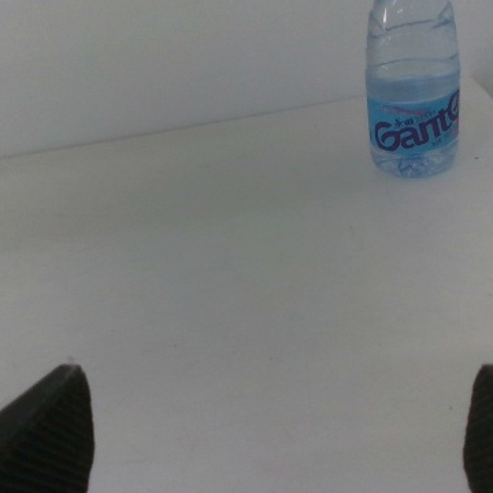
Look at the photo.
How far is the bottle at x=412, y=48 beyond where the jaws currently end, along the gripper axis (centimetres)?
33.4 centimetres from the fingertips.
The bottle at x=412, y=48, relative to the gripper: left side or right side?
Right!
